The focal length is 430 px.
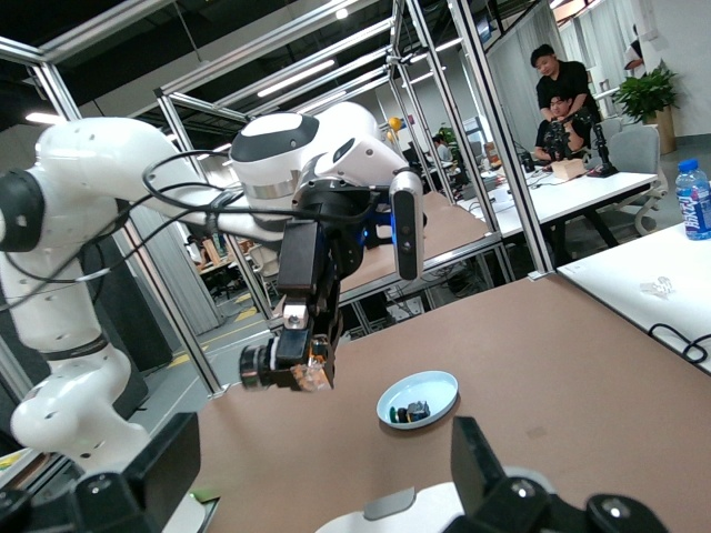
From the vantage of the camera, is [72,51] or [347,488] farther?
[72,51]

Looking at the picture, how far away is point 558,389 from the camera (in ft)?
2.607

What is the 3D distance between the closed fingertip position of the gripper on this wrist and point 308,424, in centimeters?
92.9

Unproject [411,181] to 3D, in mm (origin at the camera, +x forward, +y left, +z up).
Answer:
(342, -42, 69)

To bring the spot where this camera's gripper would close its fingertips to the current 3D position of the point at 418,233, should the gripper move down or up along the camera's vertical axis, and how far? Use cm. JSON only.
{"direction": "up", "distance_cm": 8.7}

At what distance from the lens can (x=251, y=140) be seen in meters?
0.423

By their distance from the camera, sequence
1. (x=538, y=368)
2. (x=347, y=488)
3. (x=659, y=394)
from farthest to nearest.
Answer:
(x=538, y=368)
(x=347, y=488)
(x=659, y=394)

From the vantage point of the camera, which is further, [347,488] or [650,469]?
[347,488]

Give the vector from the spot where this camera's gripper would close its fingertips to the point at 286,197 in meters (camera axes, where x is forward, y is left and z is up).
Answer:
(0.258, 0.060, 0.130)

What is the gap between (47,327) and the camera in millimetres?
664

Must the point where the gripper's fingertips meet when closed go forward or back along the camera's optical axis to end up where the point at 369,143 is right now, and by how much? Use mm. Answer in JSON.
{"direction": "forward", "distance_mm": 193}

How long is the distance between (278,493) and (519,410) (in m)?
0.489

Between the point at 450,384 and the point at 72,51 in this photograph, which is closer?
the point at 450,384

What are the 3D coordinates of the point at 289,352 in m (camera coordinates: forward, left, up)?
(0.337, 0.054, -0.066)

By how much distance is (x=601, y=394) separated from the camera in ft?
2.421

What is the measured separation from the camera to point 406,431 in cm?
86.0

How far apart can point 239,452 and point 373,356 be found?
1.426ft

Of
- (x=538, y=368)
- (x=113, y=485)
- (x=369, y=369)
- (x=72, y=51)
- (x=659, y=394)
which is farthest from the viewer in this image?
(x=72, y=51)

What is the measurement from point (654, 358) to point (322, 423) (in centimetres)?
69.5

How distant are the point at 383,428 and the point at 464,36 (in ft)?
3.397

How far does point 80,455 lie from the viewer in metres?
0.688

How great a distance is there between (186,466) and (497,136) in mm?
1270

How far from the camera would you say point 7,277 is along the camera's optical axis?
612 mm

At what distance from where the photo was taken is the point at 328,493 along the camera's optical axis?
0.779m

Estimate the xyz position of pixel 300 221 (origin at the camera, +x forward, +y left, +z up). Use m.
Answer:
(0.363, 0.049, 0.039)

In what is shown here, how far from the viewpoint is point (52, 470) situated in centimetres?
144.1

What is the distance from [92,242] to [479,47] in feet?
3.499
